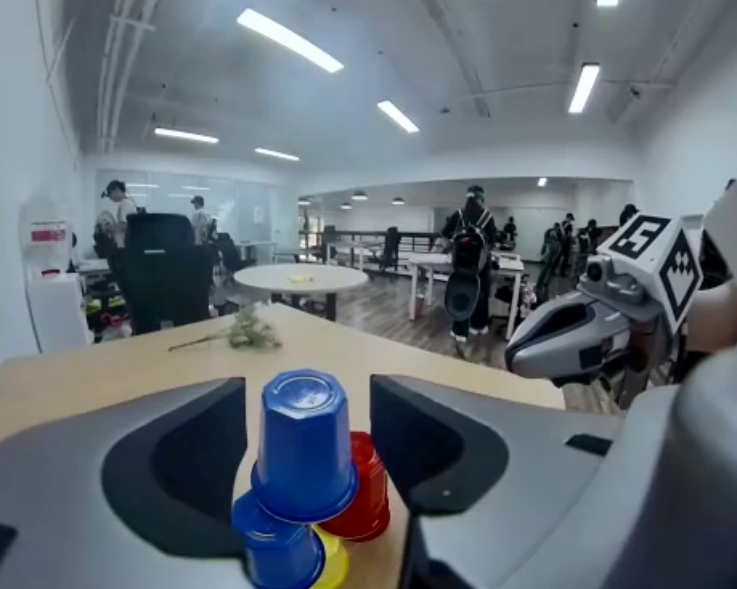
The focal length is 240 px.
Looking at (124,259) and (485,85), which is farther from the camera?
(485,85)

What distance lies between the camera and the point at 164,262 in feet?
2.677

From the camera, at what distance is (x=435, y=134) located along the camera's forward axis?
4.662 metres

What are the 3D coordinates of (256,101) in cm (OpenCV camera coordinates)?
(-199.2, -367.7, 339.6)

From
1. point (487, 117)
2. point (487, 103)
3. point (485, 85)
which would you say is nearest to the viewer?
point (485, 85)

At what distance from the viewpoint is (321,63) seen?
1.764 m

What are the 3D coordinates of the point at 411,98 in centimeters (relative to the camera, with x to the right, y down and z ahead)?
(99.2, -360.0, 375.9)

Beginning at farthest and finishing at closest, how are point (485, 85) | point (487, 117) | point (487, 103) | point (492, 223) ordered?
point (487, 117) → point (487, 103) → point (485, 85) → point (492, 223)

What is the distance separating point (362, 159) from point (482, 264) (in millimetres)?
4488

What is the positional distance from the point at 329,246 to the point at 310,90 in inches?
129.43

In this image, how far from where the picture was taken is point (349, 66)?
2772 mm

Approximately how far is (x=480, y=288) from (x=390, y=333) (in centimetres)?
107.0

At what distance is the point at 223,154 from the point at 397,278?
493.2 centimetres

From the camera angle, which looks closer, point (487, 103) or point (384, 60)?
point (384, 60)

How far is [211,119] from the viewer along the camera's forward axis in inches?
138.59

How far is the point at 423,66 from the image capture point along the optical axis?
110.29 inches

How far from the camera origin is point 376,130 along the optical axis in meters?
4.983

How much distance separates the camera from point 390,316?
3.317 m

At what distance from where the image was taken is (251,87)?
114.65 inches

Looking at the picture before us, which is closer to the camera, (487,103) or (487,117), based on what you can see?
(487,103)

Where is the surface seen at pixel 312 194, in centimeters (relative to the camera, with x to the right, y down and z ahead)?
(-137.3, -253.5, 570.2)

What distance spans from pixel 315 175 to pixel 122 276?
5.825m

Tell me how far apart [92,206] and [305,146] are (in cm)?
522.1
